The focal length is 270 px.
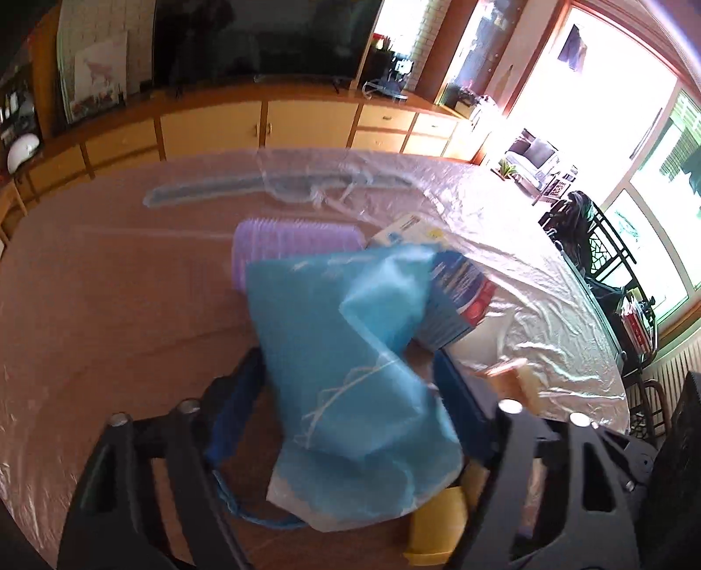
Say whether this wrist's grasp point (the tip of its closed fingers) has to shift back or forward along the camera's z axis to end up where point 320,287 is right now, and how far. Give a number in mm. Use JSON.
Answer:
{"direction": "back", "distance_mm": 37}

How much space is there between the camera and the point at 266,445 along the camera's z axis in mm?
112

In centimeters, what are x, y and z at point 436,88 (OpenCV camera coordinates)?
(73.0, -161.4, 168.0)

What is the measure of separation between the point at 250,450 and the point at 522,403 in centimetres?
14.2

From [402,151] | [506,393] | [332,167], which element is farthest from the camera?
[402,151]

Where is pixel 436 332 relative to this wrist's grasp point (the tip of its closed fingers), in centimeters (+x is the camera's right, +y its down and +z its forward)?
(5.2, -0.8, 1.9)

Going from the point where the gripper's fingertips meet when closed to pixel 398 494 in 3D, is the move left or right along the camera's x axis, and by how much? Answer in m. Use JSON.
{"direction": "right", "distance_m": 0.018}

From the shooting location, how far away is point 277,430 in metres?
0.118

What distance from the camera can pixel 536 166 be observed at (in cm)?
223.0

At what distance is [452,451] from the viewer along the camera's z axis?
83 mm

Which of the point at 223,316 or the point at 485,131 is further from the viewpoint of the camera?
the point at 485,131

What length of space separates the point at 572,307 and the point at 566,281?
0.046 m

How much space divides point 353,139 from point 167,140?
3.712 feet

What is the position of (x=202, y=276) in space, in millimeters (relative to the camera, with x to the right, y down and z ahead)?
(-92, -6, 154)

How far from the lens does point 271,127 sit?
4.106 ft

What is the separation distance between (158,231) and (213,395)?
153mm

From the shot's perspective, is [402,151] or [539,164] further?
[539,164]

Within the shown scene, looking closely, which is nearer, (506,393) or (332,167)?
(506,393)

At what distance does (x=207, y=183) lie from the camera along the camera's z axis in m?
0.203

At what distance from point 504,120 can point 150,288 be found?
2.627m

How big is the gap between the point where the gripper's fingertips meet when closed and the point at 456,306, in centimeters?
6.3

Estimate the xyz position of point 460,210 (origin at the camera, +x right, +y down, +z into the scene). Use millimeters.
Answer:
(127, -85, 275)

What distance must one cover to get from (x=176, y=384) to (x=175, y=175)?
193mm

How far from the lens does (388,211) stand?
237mm

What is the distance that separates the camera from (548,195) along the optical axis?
6.888ft

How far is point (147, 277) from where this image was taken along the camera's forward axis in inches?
5.60

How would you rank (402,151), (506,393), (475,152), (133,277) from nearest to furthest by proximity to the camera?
(506,393) < (133,277) < (402,151) < (475,152)
